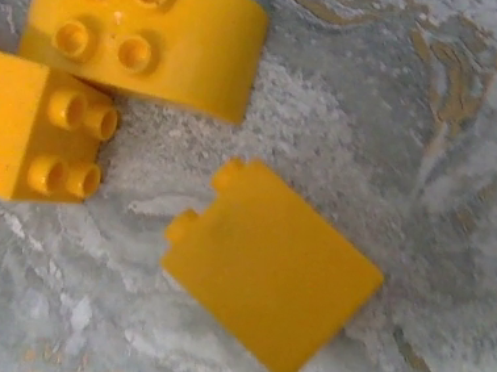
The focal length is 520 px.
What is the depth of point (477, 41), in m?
0.14
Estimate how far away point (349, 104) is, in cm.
14.1
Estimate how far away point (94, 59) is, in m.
0.12
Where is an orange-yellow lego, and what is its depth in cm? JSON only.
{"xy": [171, 36], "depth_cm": 12.5}
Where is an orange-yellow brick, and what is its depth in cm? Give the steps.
Location: (262, 262)
Opposite edges: (207, 211), (337, 331)
Size in pixels = √((337 − 207)² + (331 − 211)²) = 177 px
Actual size ≈ 3.8 cm
Depth = focal length × actual size ÷ size in pixels = 520 × 3.8 ÷ 177 = 11.2 cm
